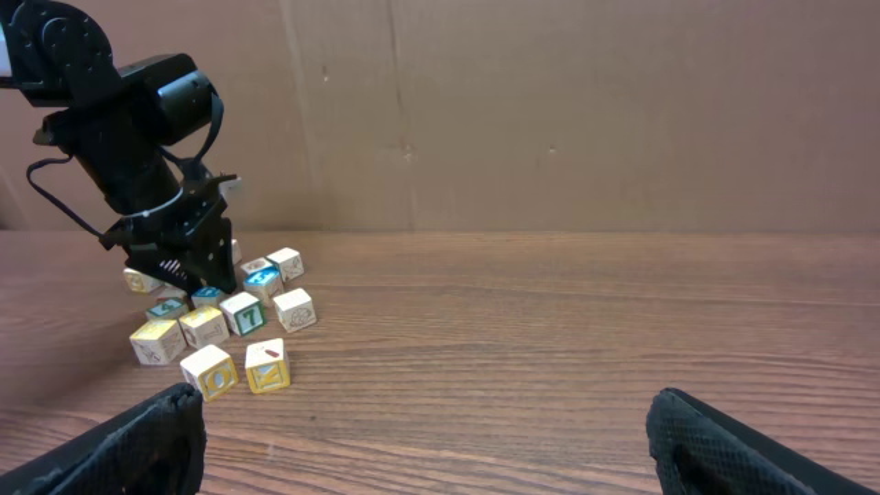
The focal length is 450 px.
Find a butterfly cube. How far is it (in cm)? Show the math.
Pixel: (157, 338)
Edges: (150, 320), (165, 363)
Size in the image = √((165 - 150)² + (363 - 320)²) = 46 px
Real size ≈ 4.5 cm
Distance from the camera = focal length · real size / size in the image = 450 · 4.5 / 46 = 44.0 cm
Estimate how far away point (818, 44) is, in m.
0.468
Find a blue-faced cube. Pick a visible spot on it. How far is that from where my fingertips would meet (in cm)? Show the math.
Where the fingertips would meet: at (434, 409), depth ≈ 9.5 cm
Blue-faced cube: at (242, 307), depth ≈ 44.1 cm
Forward = object depth - fingertip depth = 44.1 - 9.5 = 34.6 cm
Right of the fingertips ≈ -19.1 cm
Down from the fingertips ≈ 2.6 cm
Distance = √(forward² + right² + down²) = √(34.6² + (-19.1)² + 2.6²) = 39.6 cm
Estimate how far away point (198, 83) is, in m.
0.392
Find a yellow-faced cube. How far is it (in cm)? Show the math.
Pixel: (267, 365)
Edges: (262, 343), (272, 390)
Size in the image = √((272 - 262)² + (390 - 343)²) = 48 px
Real size ≈ 4.0 cm
Distance from the camera = focal length · real size / size in the image = 450 · 4.0 / 48 = 37.5 cm
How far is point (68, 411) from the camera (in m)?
0.369
